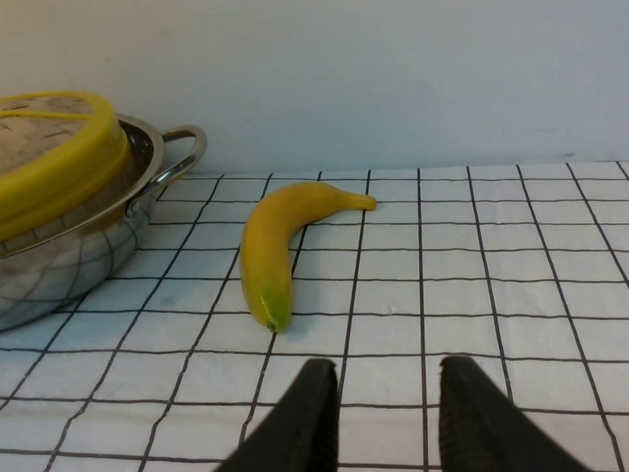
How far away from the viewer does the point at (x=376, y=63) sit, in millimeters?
526 millimeters
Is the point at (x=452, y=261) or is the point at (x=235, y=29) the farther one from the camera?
The point at (x=235, y=29)
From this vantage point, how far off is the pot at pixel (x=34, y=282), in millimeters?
390 millimeters
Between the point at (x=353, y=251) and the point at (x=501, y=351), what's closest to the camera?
The point at (x=501, y=351)
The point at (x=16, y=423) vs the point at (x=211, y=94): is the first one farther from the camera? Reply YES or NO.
NO
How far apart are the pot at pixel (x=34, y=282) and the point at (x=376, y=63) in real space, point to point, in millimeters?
322 millimeters
